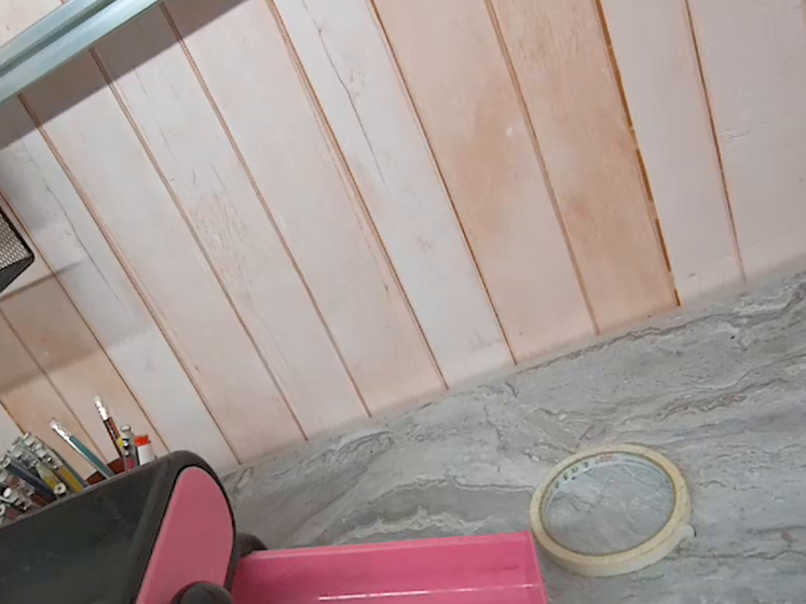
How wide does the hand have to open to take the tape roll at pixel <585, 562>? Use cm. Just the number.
9.5
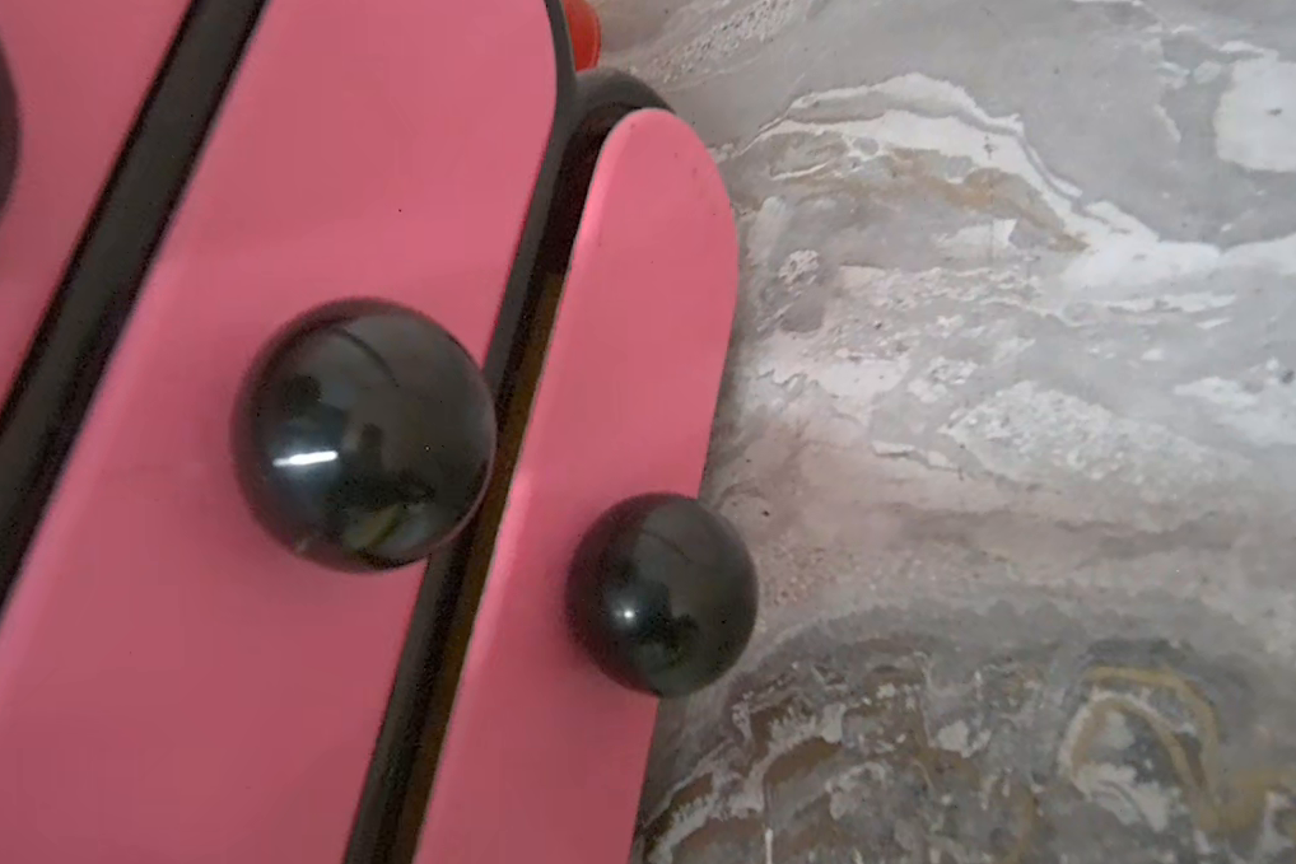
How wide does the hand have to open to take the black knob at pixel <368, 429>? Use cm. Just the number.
2.9
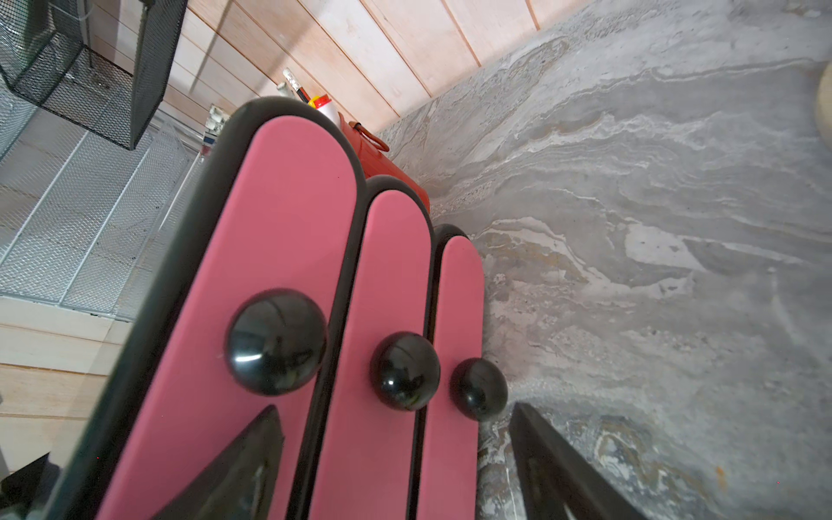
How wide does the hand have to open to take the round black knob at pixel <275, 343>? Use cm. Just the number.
2.5
